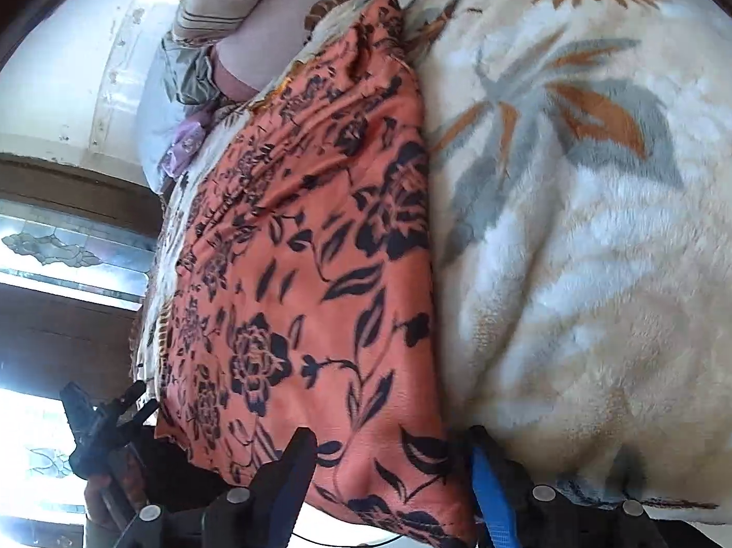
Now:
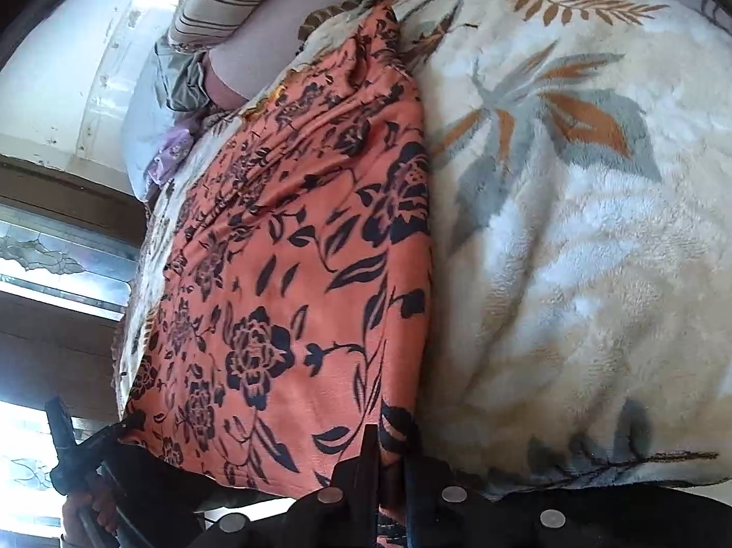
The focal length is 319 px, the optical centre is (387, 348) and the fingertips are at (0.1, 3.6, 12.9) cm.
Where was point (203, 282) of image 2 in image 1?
[209, 282]
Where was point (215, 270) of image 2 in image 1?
[220, 270]
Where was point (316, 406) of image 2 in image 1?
[312, 418]
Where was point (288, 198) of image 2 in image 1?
[288, 198]
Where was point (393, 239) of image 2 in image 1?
[390, 253]
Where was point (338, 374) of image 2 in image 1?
[332, 389]
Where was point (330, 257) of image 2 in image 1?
[325, 264]
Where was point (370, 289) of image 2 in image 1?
[362, 303]
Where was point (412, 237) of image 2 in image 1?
[412, 254]
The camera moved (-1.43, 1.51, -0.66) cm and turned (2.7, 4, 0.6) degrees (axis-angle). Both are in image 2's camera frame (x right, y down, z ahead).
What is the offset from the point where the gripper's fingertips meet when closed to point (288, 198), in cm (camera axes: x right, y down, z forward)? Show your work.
In image 1: (288, 198)
Lens distortion: large, but it mostly cancels out here
Without the rotation = (288, 198) rotated by (-2.7, -4, -0.6) degrees = (264, 214)
Parallax in x = 264 − 288 = -24 px
Pixels from centre = 264 − 387 = -123 px
Depth = (focal length × move right − pixels from centre × move ahead) ÷ parallax = (319 × (-1.43) − (-123) × (-0.66)) ÷ (-24) = (-456.17 − 81.18) ÷ (-24) = -537.35 ÷ (-24) = 22.4 cm
Right of the camera ≈ -7.8 cm
Down from the camera ≈ -11.9 cm
Offset = (right, down, depth) − fingertips = (-7.8, -11.9, 22.4) − (0.1, 3.6, 12.9) = (-7.9, -15.5, 9.5) cm
Between the fingers? no
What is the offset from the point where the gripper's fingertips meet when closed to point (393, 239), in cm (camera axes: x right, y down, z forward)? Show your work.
In image 1: (390, 253)
Lens distortion: small
Without the rotation = (390, 253) rotated by (-2.7, -4, -0.6) degrees = (367, 269)
Parallax in y = 269 − 239 = 30 px
Pixels from centre = 269 − 348 = -79 px
Depth = (focal length × move down − pixels from centre × move ahead) ÷ parallax = (319 × 1.51 − (-79) × (-0.66)) ÷ 30 = (481.69 − 52.14) ÷ 30 = 429.55 ÷ 30 = 14.3 cm
Right of the camera ≈ 0.3 cm
Down from the camera ≈ -5.1 cm
Offset = (right, down, depth) − fingertips = (0.3, -5.1, 14.3) − (0.1, 3.6, 12.9) = (0.2, -8.7, 1.4) cm
Between the fingers? no
